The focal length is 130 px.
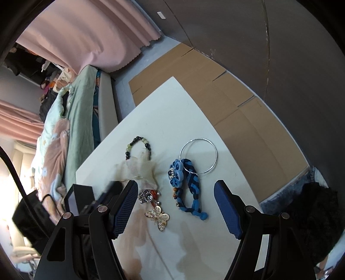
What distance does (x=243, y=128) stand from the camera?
0.571 m

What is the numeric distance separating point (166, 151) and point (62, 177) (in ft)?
1.802

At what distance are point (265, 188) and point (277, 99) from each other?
0.387 m

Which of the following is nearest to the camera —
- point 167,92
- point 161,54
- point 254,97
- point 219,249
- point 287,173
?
point 219,249

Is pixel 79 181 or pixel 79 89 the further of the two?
pixel 79 89

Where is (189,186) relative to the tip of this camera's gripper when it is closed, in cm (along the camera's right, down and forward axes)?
(1.8, 1.3, 4.1)

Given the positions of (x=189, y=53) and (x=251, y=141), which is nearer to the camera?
(x=251, y=141)

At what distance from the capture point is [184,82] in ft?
2.696

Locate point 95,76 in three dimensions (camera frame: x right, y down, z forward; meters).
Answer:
(-0.723, -0.658, 0.934)

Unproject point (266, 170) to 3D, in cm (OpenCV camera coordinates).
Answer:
(39.9, 9.7, 47.5)

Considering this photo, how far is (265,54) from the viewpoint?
295 millimetres

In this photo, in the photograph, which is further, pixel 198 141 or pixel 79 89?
pixel 79 89

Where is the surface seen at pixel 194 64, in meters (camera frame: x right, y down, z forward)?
(0.142, -0.618, 0.830)

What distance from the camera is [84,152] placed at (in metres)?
0.482

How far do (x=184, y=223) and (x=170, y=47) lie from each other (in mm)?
1416

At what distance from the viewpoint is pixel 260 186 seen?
470mm

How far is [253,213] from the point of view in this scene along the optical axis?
66mm

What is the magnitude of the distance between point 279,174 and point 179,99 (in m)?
0.535

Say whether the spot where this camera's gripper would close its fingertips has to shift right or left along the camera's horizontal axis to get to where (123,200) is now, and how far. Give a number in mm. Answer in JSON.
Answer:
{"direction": "left", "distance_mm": 38}

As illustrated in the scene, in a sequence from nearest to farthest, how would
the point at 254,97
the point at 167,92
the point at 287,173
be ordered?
the point at 167,92 < the point at 287,173 < the point at 254,97

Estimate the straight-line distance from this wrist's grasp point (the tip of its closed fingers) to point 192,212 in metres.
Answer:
0.056

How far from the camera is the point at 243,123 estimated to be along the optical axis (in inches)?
22.63

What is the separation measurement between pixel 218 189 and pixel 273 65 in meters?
0.496

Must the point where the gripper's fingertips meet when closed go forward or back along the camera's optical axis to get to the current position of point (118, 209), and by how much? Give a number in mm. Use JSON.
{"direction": "back", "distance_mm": 54}

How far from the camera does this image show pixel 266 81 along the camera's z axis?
408 mm

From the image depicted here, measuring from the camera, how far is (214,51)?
2.084 feet

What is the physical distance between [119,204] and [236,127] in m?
0.625
